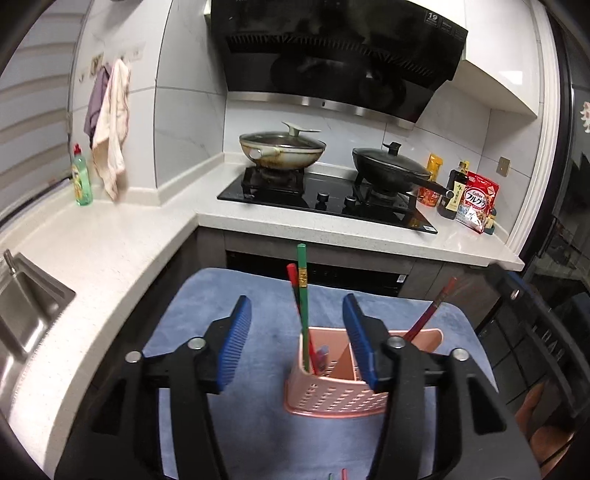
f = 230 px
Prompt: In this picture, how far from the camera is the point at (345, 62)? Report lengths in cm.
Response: Approx. 67.6 centimeters

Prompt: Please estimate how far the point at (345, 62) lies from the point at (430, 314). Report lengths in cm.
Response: Approx. 90.4 centimeters

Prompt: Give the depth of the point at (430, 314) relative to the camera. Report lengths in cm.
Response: Approx. 21.7 centimeters

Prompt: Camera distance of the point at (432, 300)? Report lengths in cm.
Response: Approx. 74.0 centimeters

